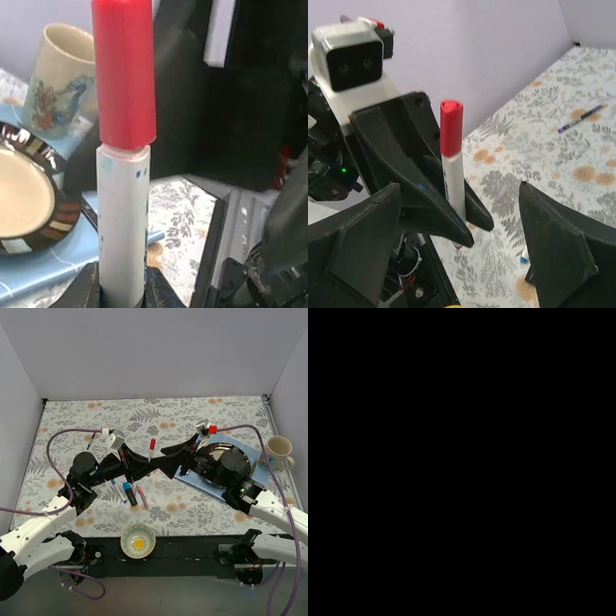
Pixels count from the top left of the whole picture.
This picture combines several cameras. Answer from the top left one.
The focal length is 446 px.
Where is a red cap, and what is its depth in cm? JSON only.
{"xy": [122, 70], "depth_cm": 8.8}
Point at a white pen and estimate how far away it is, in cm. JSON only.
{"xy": [119, 240], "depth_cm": 10.8}
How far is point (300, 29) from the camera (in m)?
0.163
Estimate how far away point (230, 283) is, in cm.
61.7
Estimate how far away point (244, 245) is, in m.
0.706
